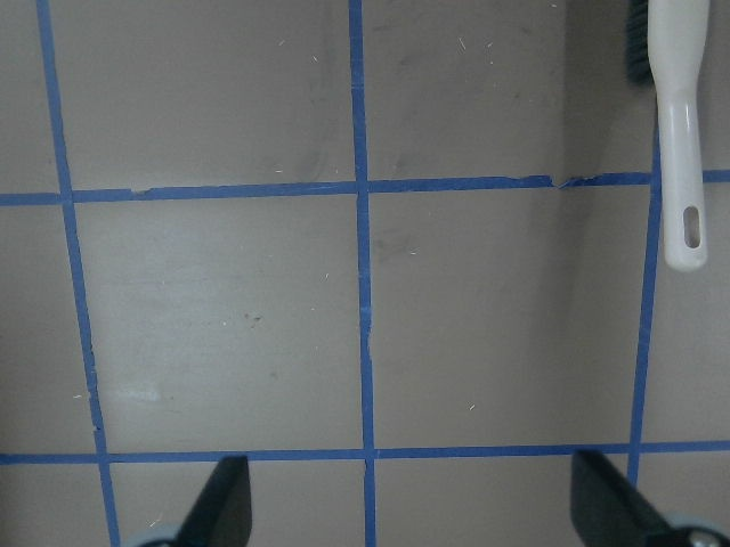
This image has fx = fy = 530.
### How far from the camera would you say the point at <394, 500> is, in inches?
19.4 inches

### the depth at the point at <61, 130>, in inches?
16.8 inches

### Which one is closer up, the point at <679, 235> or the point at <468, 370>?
the point at <679, 235>

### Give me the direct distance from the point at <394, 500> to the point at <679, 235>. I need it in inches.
13.0 inches

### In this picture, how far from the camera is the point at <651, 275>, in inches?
17.4 inches

